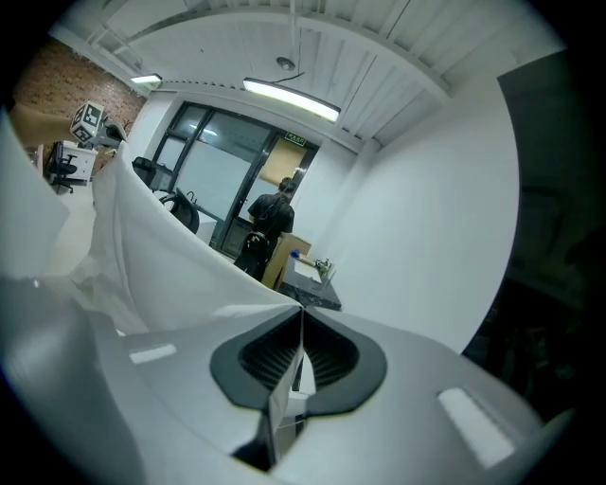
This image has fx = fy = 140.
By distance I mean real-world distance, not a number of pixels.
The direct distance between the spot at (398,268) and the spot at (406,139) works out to 138.7 centimeters.
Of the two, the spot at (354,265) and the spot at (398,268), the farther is the spot at (354,265).
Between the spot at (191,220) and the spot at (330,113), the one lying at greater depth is the spot at (330,113).
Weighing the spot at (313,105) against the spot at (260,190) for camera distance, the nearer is the spot at (313,105).
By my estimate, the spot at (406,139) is 113.1 centimeters from the camera.
